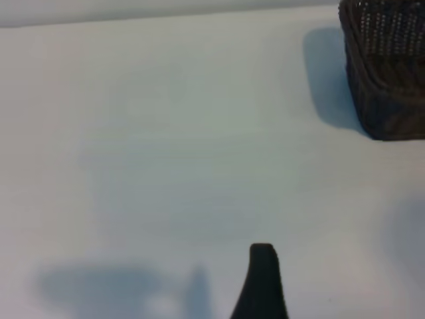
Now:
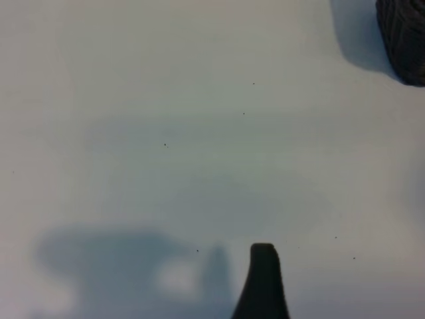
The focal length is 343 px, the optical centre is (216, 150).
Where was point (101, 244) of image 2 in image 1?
[114, 297]
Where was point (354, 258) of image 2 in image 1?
[330, 301]
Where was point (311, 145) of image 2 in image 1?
[292, 199]
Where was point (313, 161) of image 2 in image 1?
[294, 214]
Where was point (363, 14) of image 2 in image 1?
[335, 77]
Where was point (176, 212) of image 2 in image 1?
[177, 265]
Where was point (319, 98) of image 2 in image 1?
[298, 155]
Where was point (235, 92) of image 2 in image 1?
[226, 153]
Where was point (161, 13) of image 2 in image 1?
[159, 82]
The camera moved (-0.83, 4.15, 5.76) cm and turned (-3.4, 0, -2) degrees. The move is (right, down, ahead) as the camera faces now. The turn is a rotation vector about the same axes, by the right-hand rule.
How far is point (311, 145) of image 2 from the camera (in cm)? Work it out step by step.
Match in image 1: (292, 199)
Lens distortion: small
With the camera's turn undone = (292, 199) rotated by (3.4, 0, 2) degrees = (290, 181)
Shift in y = 181 - 145 = 36 px
Pixels from centre = 181 - 150 = 31 px
Depth = (focal length * move down - pixels from centre * move ahead) / shift = (343 * 4.15 - 31 * 5.76) / 36 = (1423.45 - 178.56) / 36 = 1244.89 / 36 = 34.6 cm
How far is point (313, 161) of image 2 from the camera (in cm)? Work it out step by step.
Match in image 1: (294, 214)
Lens distortion: small
With the camera's turn undone = (294, 214) rotated by (3.4, 0, 2) degrees = (291, 196)
Shift in y = 196 - 161 = 35 px
Pixels from centre = 196 - 150 = 46 px
Depth = (focal length * move down - pixels from centre * move ahead) / shift = (343 * 4.15 - 46 * 5.76) / 35 = (1423.45 - 264.96) / 35 = 1158.49 / 35 = 33.1 cm
